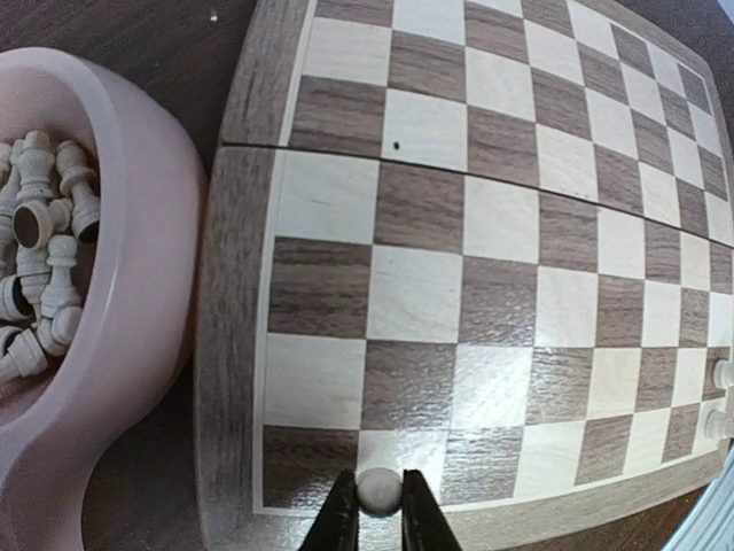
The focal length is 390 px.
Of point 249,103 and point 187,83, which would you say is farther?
point 187,83

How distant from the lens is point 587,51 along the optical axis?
0.487 ft

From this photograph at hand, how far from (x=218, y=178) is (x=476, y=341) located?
100 millimetres

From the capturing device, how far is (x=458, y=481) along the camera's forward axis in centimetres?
12.4

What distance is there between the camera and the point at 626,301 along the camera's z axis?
0.463ft

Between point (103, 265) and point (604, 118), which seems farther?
point (604, 118)

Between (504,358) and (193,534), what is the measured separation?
0.144 metres

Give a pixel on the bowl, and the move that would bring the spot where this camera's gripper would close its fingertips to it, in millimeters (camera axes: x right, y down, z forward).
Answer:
(149, 230), offset (-65, -69, 2)

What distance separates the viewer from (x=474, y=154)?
0.428 feet

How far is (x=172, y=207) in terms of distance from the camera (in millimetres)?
106

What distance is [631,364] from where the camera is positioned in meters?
0.141

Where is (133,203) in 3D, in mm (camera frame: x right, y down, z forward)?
(-66, -22, 88)

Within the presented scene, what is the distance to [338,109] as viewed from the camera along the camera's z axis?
0.400 ft

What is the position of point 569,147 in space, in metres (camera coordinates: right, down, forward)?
(0.079, -0.057, 0.140)

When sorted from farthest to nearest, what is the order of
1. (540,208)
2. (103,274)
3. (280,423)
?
(540,208), (280,423), (103,274)

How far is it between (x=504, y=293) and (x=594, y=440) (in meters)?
0.078

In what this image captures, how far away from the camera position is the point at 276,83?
0.118 metres

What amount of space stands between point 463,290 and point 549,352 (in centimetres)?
4.2
